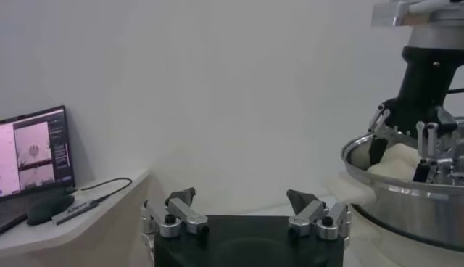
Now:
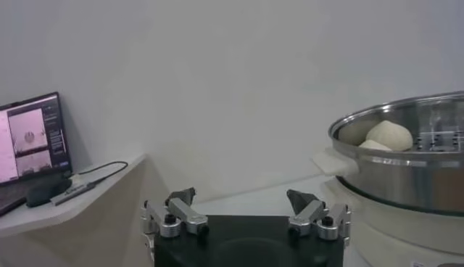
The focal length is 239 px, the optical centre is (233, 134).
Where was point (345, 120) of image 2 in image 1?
[357, 142]
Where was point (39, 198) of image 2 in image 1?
[40, 216]
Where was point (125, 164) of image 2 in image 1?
[129, 181]
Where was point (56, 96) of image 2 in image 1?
[63, 110]
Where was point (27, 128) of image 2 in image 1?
[32, 141]
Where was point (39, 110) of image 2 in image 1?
[45, 123]
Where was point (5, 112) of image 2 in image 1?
[11, 124]
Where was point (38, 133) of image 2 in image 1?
[42, 146]
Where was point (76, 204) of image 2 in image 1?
[78, 224]
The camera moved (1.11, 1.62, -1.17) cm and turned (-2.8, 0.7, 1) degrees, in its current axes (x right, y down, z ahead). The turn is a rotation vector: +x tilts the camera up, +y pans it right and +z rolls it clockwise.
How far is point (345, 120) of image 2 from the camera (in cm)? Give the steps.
Match in image 1: (357, 142)
Lens distortion: small
Without the rotation = (357, 142) rotated by (2.8, -0.7, -1) degrees = (353, 128)
Disparity in x = 353 − 345 = 8 px, too small to triangulate
Estimated depth ≈ 46.9 cm
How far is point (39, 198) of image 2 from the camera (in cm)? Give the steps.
Match in image 1: (40, 216)
Lens distortion: small
Without the rotation = (40, 216) rotated by (2.8, -0.7, -1) degrees = (40, 207)
Disparity in y = 207 − 198 = 9 px, too small to triangulate
Estimated depth ≈ 50.1 cm
